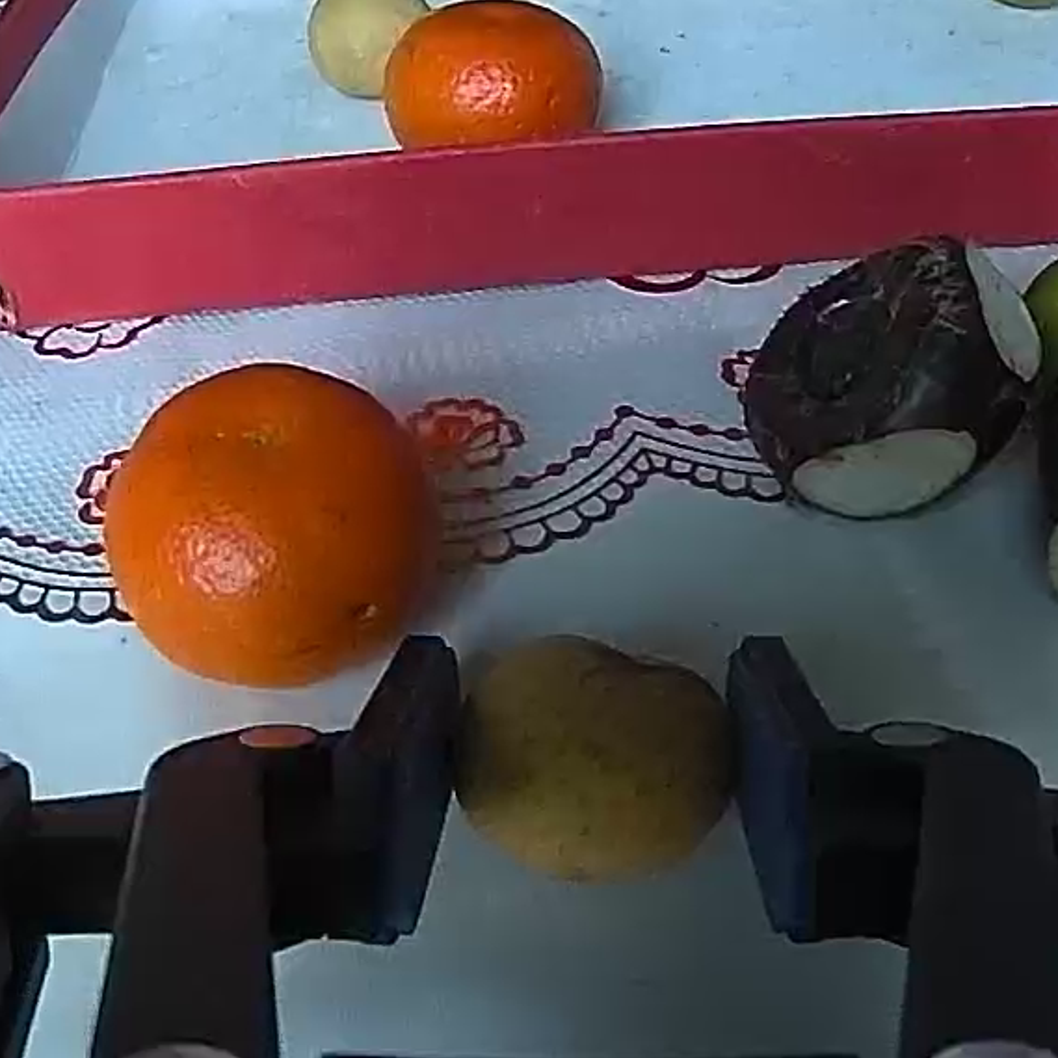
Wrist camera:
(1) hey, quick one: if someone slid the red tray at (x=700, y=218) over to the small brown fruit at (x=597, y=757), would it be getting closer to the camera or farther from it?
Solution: closer
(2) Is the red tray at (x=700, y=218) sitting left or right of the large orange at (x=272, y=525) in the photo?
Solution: right
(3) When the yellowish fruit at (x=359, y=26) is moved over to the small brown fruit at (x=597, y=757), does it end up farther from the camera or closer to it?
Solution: closer
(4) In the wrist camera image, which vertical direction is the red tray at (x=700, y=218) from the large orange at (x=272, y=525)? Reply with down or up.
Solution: up
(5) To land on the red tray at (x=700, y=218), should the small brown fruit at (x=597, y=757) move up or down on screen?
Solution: up
